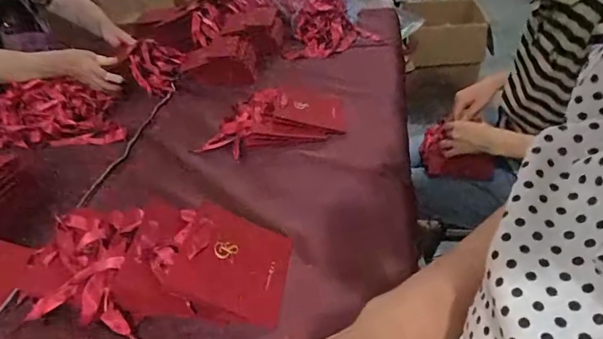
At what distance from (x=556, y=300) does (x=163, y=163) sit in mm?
706

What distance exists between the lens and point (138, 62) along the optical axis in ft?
3.36

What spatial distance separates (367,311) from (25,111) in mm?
933

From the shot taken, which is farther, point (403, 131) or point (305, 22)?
point (305, 22)

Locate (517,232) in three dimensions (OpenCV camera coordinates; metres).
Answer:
(0.092, 0.027, 0.189)

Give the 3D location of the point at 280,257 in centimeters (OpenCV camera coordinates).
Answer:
(-2.8, 11.7, 58.6)

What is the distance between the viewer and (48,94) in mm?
954

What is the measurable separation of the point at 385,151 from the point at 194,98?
0.44 metres

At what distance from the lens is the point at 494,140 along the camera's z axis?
3.074 feet

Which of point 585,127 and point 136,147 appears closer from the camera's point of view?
point 585,127

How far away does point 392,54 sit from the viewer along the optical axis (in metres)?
1.25

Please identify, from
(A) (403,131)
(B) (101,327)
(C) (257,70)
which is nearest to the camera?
(B) (101,327)

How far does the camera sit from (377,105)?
96.1 cm

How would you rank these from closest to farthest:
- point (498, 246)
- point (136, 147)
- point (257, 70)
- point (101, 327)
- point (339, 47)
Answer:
1. point (498, 246)
2. point (101, 327)
3. point (136, 147)
4. point (257, 70)
5. point (339, 47)

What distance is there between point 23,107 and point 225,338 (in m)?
0.73

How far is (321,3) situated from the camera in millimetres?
1304

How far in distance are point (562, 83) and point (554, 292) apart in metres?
0.78

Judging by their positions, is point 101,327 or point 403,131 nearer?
point 101,327

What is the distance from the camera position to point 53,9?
1260mm

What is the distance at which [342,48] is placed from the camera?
1232mm

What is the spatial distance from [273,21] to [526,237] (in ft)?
3.73

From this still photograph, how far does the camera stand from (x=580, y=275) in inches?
6.82

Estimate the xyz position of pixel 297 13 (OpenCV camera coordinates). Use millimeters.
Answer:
(-11, -449, 1268)
